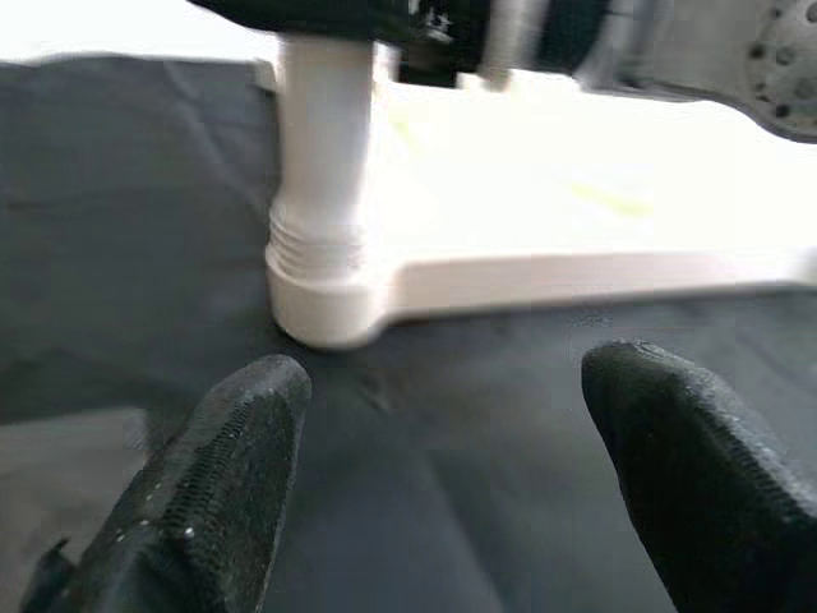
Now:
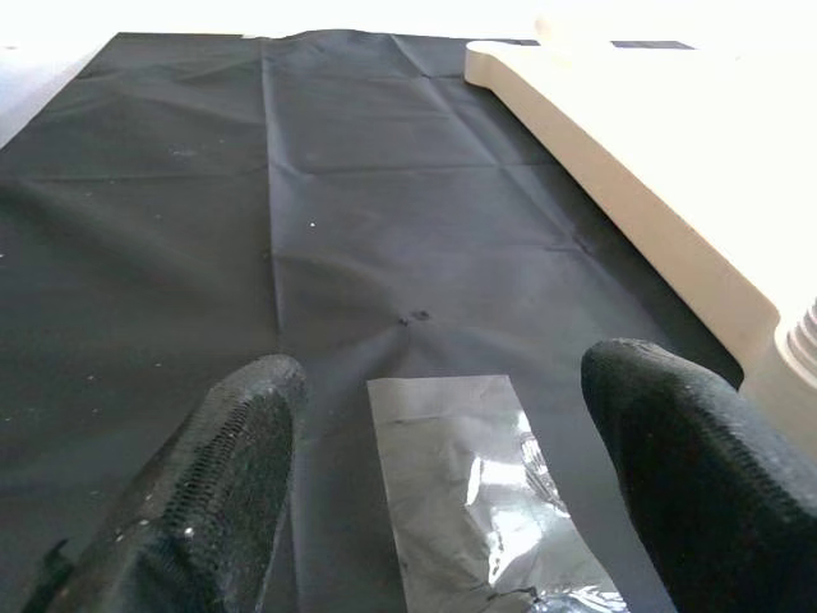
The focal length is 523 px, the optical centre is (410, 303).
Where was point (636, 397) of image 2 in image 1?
on the gripper
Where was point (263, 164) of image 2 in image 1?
out of view
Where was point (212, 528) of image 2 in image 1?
on the gripper
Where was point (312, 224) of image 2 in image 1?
out of view
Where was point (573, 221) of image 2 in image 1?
hidden
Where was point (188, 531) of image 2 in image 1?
on the gripper
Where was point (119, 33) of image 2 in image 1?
out of view
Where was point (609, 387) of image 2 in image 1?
on the gripper
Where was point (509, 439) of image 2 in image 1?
hidden
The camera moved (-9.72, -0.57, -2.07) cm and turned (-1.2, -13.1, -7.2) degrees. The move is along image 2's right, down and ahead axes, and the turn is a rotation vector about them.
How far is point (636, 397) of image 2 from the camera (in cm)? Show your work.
Same point in image 1: it moves with the camera, so can't triangulate
Depth ≈ 8.3 cm
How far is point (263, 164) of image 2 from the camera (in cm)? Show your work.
Same point in image 1: out of view, so can't triangulate
Depth ≈ 40.9 cm
